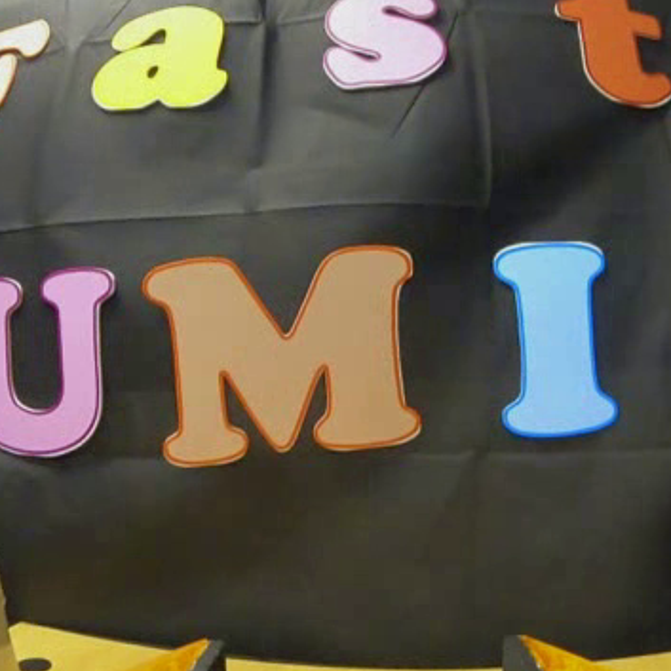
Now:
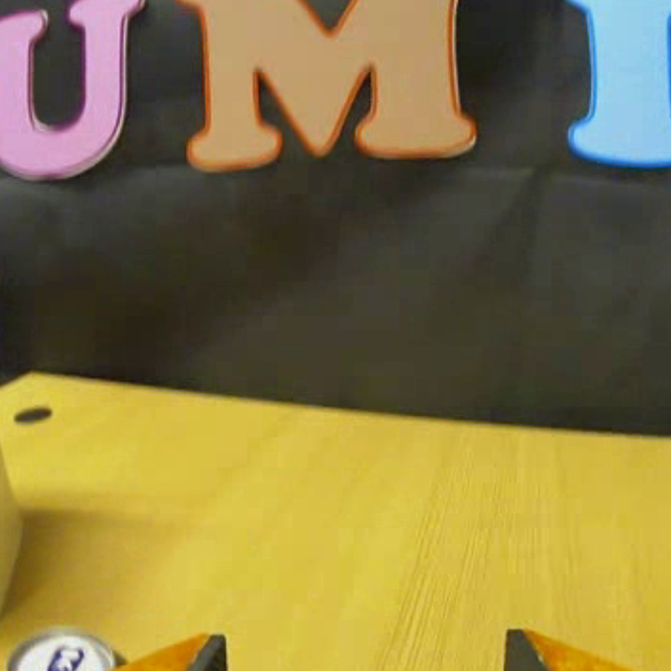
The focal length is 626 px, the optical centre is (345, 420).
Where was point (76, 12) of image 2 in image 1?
[49, 289]
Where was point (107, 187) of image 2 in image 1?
[87, 469]
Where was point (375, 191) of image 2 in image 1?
[334, 477]
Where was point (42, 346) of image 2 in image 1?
[34, 609]
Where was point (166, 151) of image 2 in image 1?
[142, 442]
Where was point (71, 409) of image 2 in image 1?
[68, 661]
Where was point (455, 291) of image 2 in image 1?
[410, 565]
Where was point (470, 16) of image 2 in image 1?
[411, 305]
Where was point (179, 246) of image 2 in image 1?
[158, 527]
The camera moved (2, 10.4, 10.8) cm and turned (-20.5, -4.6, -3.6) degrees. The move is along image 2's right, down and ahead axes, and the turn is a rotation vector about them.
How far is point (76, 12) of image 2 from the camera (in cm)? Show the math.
In image 1: (49, 289)
Lens distortion: too large to triangulate
Estimated depth ≈ 63.5 cm
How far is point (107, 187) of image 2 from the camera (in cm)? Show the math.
In image 1: (87, 469)
Lens distortion: too large to triangulate
Estimated depth ≈ 75.1 cm
